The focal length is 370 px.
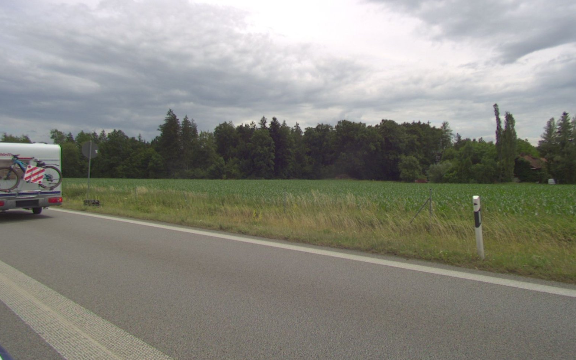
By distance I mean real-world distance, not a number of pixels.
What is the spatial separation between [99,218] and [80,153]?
94.2 inches

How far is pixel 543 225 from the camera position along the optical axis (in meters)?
10.1

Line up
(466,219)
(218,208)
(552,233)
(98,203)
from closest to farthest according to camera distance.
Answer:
(552,233), (466,219), (98,203), (218,208)

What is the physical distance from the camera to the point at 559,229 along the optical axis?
31.8 feet

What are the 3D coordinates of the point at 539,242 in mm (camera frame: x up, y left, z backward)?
(-1524, -6280, -9287)

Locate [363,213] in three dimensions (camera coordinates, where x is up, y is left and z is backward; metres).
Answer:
(-1.42, -3.30, -16.10)

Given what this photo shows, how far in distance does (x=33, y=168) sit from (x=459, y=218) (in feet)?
44.0

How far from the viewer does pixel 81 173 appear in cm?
1097

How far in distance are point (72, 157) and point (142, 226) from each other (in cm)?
322

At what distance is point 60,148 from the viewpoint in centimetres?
1106

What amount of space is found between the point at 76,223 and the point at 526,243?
1302cm

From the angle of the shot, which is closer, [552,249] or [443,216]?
[552,249]

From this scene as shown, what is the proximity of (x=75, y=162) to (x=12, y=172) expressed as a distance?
1764 millimetres

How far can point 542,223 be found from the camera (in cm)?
1132

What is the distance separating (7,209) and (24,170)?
111 centimetres

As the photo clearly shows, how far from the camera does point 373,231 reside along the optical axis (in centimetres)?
1249

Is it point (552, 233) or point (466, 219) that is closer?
point (552, 233)

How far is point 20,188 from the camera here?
10.3m

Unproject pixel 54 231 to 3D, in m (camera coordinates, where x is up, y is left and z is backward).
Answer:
(-1.32, 6.20, -9.90)

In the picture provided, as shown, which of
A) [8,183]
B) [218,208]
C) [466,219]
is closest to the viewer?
[8,183]

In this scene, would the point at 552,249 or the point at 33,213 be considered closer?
the point at 552,249

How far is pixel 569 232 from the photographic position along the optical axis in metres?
9.42

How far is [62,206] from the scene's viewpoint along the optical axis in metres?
11.0
